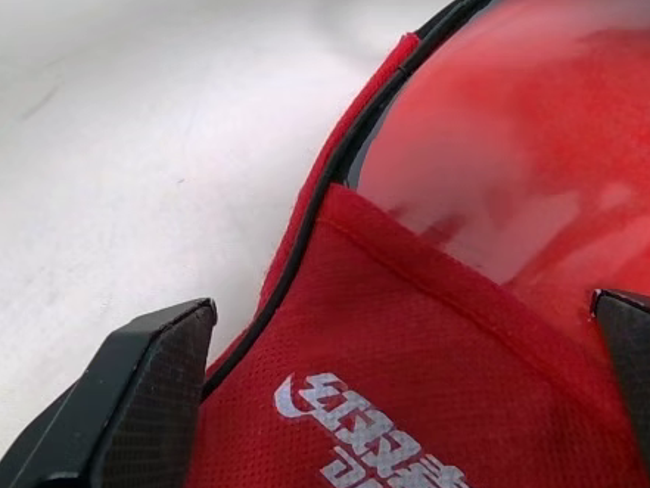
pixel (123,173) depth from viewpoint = 18.3 centimeters
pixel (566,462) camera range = 9.2 centimeters
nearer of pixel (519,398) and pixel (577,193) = Pixel (519,398)
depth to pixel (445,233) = 11.4 centimeters
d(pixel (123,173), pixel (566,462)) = 14.8 centimeters
